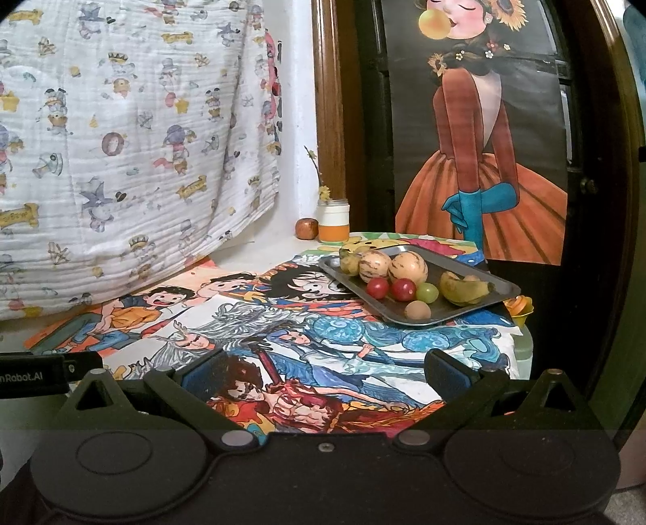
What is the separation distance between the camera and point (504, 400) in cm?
7.2

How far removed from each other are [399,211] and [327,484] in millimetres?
965

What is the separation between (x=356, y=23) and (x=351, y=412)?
1.152 m

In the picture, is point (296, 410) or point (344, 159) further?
point (344, 159)

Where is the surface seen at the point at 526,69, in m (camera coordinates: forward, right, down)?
(0.613, 0.631, -0.659)

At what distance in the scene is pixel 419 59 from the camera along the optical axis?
748 millimetres

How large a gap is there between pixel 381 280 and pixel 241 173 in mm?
374

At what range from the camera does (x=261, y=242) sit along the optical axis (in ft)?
2.272

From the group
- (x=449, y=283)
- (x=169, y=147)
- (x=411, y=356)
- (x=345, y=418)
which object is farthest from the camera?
(x=169, y=147)

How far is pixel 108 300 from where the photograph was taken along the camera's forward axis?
34.4 cm

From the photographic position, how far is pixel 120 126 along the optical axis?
0.980ft

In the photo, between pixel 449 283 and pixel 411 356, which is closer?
pixel 411 356

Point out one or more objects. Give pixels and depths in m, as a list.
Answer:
- jar (333, 221): 0.710 m
- grape (427, 291): 0.345 m
- apple (307, 228): 0.767 m
- banana (464, 287): 0.307 m

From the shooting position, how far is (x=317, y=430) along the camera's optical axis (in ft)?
0.546

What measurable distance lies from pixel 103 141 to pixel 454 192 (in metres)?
0.897

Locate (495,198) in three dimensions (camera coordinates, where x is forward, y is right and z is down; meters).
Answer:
(0.800, 0.521, -0.248)

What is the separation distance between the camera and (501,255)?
842 millimetres

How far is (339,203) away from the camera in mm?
704
